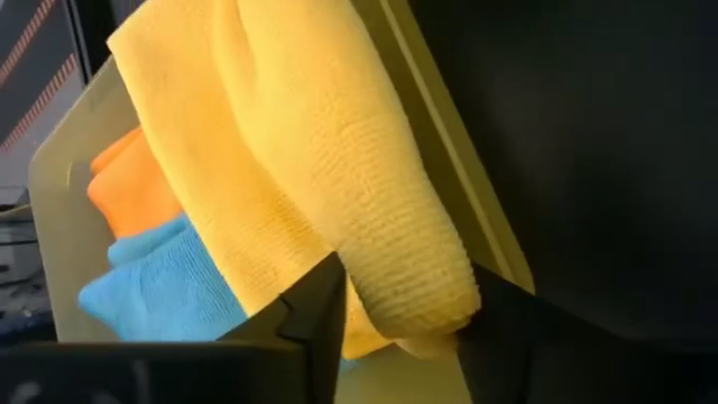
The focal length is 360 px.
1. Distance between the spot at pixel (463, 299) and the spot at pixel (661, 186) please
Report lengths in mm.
91mm
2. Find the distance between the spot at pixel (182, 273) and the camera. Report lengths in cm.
17.6cm
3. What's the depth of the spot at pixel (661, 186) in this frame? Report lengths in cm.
12.1cm
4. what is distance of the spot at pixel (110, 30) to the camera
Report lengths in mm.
305mm
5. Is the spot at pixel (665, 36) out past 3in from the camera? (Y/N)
Y
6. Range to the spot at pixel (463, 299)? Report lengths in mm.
82mm
